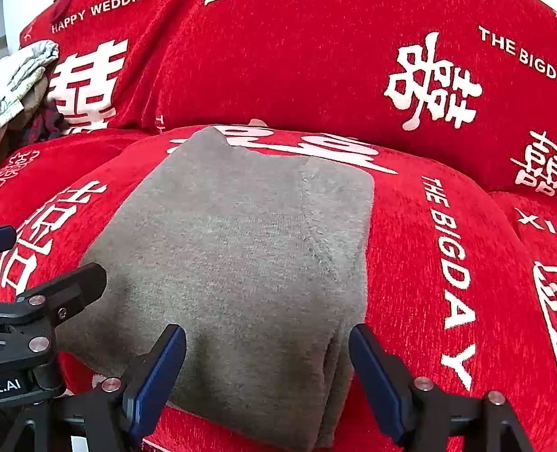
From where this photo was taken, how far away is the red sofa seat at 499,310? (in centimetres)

18.9 cm

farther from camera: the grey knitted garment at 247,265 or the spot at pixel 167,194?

The spot at pixel 167,194

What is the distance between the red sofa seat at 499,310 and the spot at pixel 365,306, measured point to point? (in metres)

0.164 m

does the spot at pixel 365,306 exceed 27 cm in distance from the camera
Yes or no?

No

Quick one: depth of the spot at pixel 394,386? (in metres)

0.070 m

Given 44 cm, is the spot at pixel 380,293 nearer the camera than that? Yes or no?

Yes

